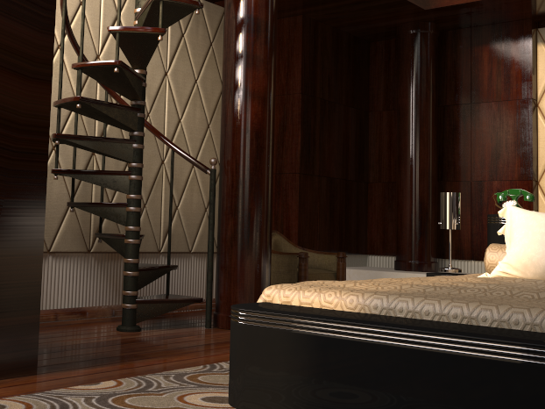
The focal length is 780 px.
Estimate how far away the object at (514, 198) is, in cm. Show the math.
Edges: (494, 199), (533, 195)
Real size ≈ 19.5 cm
Size in the image = √((533 - 494)² + (199 - 195)²) = 39 px
Depth = focal length · real size / size in the image = 780 · 19.5 / 39 = 390.0 cm
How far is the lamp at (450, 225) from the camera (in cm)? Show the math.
Edges: (450, 192), (449, 273)
Real size ≈ 39.7 cm
Size in the image = √((450 - 449)² + (273 - 192)²) = 81 px
Depth = focal length · real size / size in the image = 780 · 39.7 / 81 = 382.3 cm
